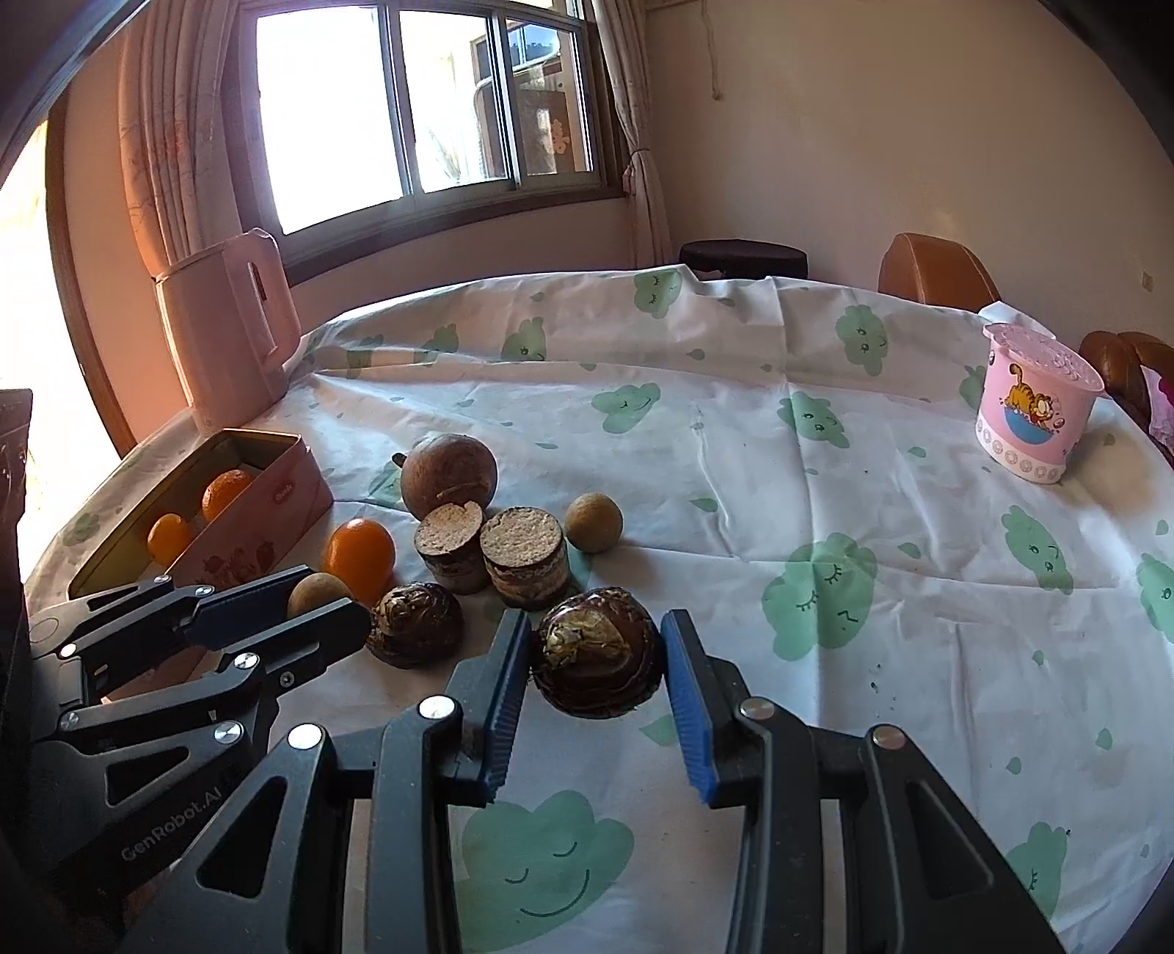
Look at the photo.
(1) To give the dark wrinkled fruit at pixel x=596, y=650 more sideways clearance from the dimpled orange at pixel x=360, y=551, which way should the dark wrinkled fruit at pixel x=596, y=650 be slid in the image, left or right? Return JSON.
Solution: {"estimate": "right"}
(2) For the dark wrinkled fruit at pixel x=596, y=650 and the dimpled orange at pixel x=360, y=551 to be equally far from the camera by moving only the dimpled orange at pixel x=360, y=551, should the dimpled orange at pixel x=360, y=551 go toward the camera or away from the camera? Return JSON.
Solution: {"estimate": "toward the camera"}
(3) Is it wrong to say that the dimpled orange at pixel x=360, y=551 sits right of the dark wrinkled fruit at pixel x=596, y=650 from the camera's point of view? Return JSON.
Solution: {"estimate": "yes"}
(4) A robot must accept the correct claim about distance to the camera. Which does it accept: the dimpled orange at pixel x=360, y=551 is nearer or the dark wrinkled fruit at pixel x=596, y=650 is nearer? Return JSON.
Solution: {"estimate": "the dark wrinkled fruit is nearer"}
